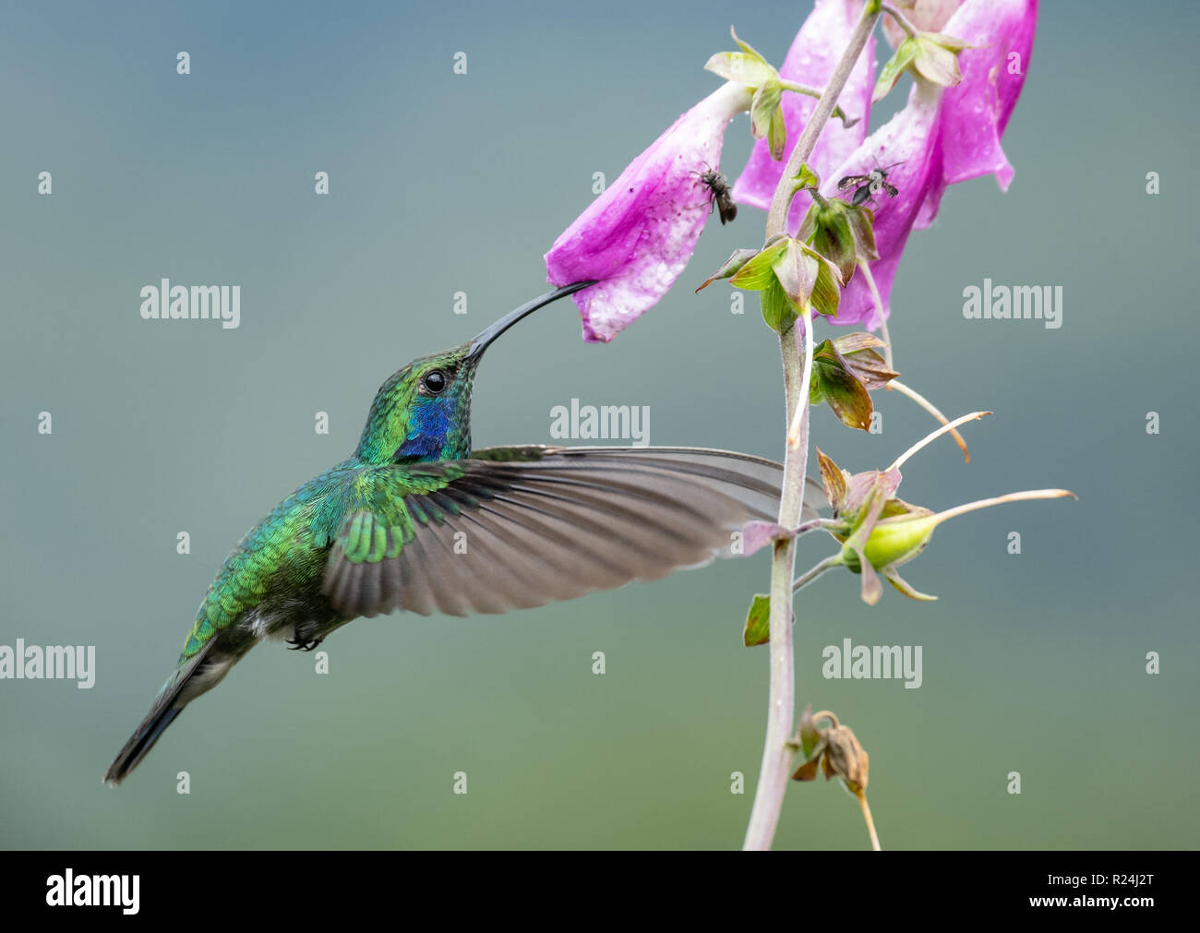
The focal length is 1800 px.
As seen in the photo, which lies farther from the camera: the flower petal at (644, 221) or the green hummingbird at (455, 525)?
The green hummingbird.

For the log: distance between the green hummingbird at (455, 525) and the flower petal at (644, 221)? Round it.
7 centimeters.

